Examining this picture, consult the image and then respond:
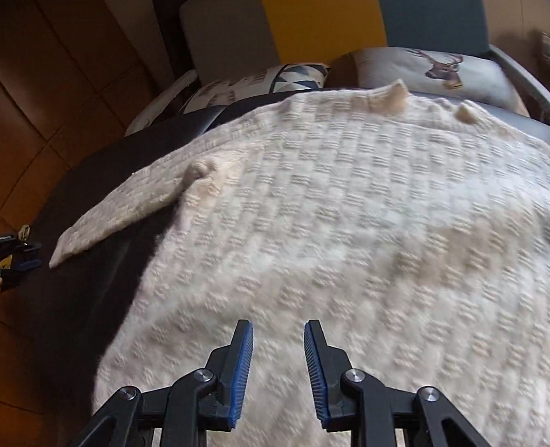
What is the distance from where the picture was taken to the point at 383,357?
11.8 centimetres

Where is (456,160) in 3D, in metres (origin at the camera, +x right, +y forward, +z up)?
(0.172, 0.194, 0.066)

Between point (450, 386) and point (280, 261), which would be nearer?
point (450, 386)

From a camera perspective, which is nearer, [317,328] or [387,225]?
[317,328]

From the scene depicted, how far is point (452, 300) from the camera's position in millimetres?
123

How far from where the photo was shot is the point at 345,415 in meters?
0.056

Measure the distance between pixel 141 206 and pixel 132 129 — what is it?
0.635 m

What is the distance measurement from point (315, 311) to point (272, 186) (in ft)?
0.404

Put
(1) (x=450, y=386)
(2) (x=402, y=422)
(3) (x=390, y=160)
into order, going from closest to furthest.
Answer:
(2) (x=402, y=422) → (1) (x=450, y=386) → (3) (x=390, y=160)

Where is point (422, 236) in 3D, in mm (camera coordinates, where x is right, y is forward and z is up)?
(102, 154, -6)

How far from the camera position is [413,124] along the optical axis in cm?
23.8

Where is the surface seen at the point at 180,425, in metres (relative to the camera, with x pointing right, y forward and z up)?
(-0.025, 0.047, -0.051)

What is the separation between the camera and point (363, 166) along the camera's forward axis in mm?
218

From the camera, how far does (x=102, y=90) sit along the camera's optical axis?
36.29 inches

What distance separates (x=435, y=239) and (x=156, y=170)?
1.167ft

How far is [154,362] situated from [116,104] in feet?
4.459

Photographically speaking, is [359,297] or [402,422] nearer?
[402,422]

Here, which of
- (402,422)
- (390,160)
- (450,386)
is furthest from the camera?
(390,160)

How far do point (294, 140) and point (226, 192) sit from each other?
0.310 feet

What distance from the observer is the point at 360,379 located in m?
0.067

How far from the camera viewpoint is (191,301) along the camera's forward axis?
0.584 ft

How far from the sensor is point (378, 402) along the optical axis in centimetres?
5.5

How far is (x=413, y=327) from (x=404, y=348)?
14mm
